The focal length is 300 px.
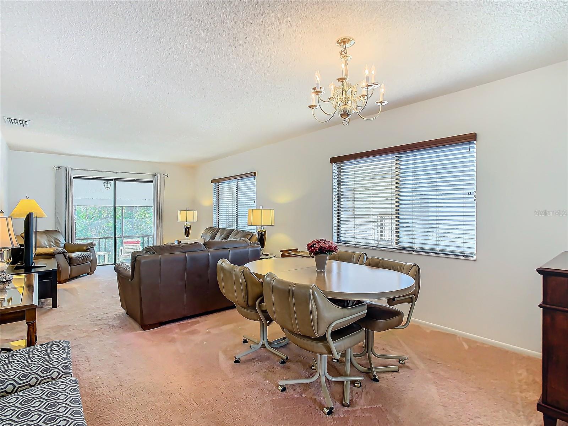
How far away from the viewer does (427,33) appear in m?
2.11

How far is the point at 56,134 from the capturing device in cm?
482

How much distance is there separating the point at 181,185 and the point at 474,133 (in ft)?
22.8

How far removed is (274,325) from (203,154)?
438 centimetres

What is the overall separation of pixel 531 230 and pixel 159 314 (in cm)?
376

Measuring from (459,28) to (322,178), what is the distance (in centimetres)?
270

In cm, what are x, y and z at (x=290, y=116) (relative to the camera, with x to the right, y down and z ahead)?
(9, -127, 398)

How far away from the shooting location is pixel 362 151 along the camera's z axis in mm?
4031

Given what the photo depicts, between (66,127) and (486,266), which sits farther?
(66,127)

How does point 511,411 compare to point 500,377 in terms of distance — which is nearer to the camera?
point 511,411

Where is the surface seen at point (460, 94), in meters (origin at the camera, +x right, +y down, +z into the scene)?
(1.82, -1.22, 3.13)

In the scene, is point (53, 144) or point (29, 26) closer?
point (29, 26)

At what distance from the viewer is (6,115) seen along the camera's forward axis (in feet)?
12.6

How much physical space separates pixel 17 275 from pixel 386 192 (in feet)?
13.3

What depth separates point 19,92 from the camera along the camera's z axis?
314 centimetres

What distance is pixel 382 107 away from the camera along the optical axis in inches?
145

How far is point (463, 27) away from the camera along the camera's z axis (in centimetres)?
204

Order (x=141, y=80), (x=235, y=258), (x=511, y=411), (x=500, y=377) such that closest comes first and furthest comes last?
(x=511, y=411) < (x=500, y=377) < (x=141, y=80) < (x=235, y=258)

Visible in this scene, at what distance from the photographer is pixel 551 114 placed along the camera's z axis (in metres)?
2.60

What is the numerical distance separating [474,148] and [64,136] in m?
5.86

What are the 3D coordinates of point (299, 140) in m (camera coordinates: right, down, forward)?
(0.26, -1.19, 5.02)

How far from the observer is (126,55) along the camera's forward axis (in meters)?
2.41

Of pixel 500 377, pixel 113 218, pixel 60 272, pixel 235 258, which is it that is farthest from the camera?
pixel 113 218
